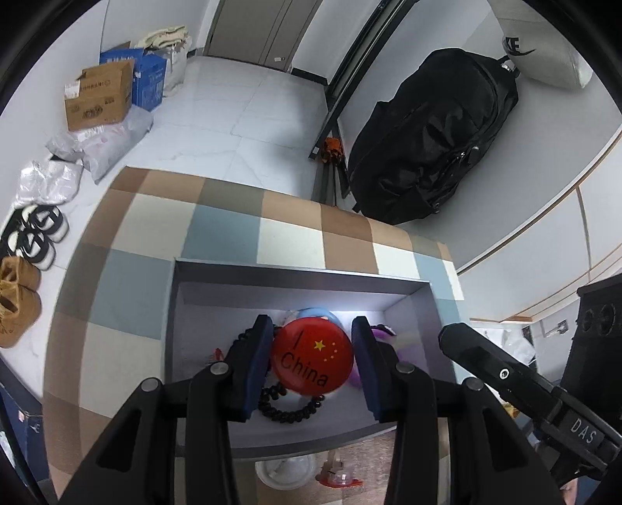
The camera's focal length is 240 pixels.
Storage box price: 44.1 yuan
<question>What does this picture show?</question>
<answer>A black gripper holds a round red object marked "CHINA" above an open grey box on a checkered surface.</answer>
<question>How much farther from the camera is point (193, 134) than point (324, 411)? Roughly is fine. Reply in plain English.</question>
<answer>Looks like 69 centimeters.</answer>
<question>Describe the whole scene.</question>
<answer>A black gripper is over an open grey box holding a few small items, set on a surface with a brown, cream and blue checkered cover. Beyond it is a pale tiled floor with shoes, plastic bags and boxes along the left wall, and a grey door at the far end. A black bag is on the right side.</answer>
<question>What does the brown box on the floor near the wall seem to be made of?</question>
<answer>Cardboard</answer>
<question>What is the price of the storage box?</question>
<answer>The storage box costs 44.1 yuan.</answer>
